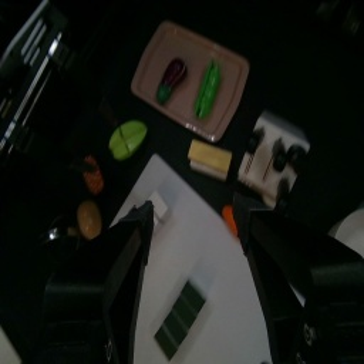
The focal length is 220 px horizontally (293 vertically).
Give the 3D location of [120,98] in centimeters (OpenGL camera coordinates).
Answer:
(-14.0, 14.4, -50.9)

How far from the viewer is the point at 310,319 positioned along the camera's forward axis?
0.072m

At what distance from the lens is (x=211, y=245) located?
407 millimetres

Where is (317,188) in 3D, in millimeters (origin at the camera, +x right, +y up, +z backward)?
(240, -7, -391)

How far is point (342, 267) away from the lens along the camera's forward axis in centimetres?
7.2

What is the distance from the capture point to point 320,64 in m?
0.433

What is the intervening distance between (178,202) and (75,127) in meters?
0.284

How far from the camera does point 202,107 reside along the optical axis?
43.2 cm

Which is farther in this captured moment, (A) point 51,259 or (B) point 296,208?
(A) point 51,259

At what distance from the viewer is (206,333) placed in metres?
0.378

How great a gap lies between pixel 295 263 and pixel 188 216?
1.142 ft

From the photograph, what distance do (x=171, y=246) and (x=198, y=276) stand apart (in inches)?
2.54

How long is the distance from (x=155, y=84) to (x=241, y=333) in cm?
40.0

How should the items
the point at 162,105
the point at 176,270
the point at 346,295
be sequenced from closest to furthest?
the point at 346,295 < the point at 176,270 < the point at 162,105

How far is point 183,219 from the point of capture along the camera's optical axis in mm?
426

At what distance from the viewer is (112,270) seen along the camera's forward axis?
0.078 m

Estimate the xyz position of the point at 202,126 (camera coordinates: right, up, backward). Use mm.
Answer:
(42, 86, -449)

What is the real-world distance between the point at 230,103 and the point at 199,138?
81 mm

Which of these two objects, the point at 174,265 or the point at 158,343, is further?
the point at 174,265

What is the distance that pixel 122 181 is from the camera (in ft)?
1.531

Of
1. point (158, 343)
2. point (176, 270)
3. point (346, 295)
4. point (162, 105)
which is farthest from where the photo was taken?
point (162, 105)

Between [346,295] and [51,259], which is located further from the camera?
[51,259]

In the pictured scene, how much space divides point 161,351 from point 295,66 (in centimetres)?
47.8
